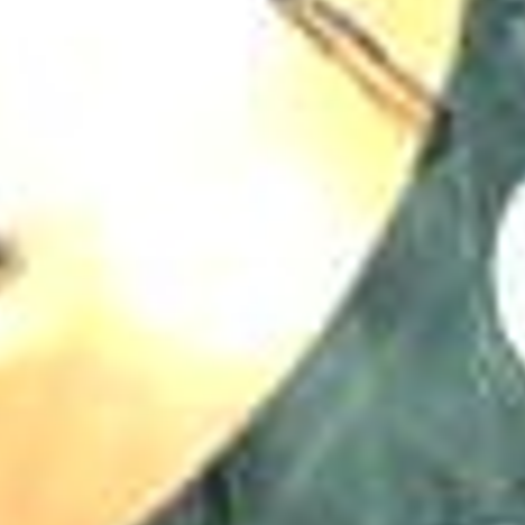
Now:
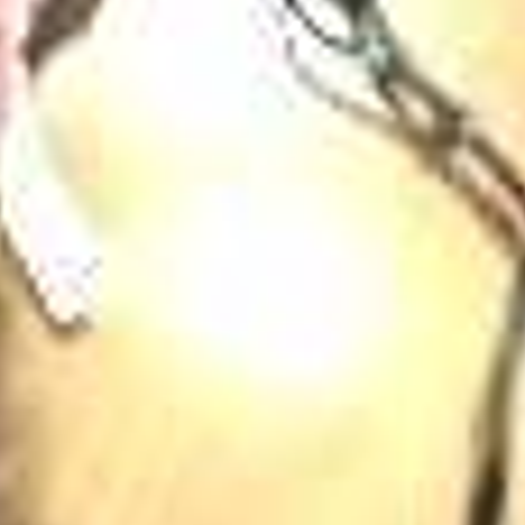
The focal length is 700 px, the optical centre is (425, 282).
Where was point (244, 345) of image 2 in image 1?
out of view
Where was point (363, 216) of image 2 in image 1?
out of view
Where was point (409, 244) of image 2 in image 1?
out of view
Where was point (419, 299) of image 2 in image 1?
out of view
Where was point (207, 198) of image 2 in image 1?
out of view
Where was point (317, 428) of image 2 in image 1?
out of view
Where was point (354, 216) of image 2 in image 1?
out of view
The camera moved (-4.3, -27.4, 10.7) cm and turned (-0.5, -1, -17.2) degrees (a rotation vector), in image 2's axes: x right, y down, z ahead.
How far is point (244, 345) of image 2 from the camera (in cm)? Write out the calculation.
In image 1: out of view, so can't triangulate
Depth by eye ≈ 17.1 cm
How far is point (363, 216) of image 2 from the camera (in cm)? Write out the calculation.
In image 1: out of view, so can't triangulate
Depth by eye ≈ 18.4 cm
